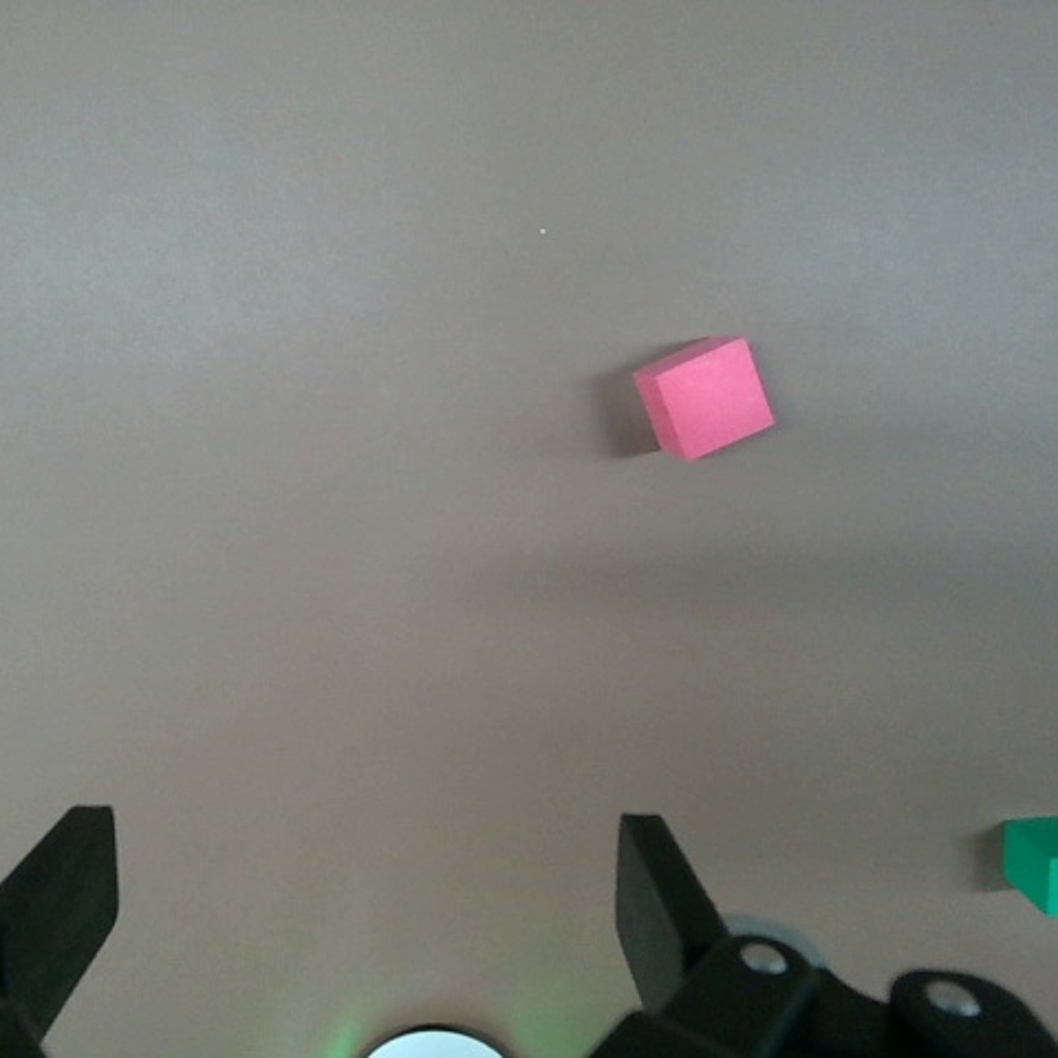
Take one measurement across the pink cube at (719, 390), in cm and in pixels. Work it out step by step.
Actual size ≈ 6.9 cm
Opposite edges: (652, 418), (758, 375)
Size in pixels = √((758 - 652)² + (418 - 375)²) = 114 px
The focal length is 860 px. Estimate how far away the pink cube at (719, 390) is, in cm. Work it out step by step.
Distance from the camera = focal length × actual size / size in pixels = 860 × 6.9 / 114 = 52.1 cm
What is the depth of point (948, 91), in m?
0.55
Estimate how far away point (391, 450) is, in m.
0.60
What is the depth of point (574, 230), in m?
0.57
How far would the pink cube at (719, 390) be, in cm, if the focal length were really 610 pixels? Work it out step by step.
Distance from the camera = focal length × actual size / size in pixels = 610 × 6.9 / 114 = 36.9 cm
